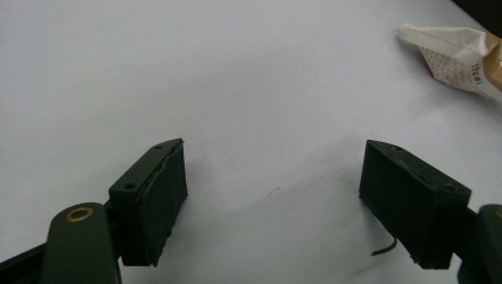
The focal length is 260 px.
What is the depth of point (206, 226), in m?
0.098
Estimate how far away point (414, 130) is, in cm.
11.4
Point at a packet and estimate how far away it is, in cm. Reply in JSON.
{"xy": [461, 50], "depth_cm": 10.6}
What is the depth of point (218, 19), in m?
0.141
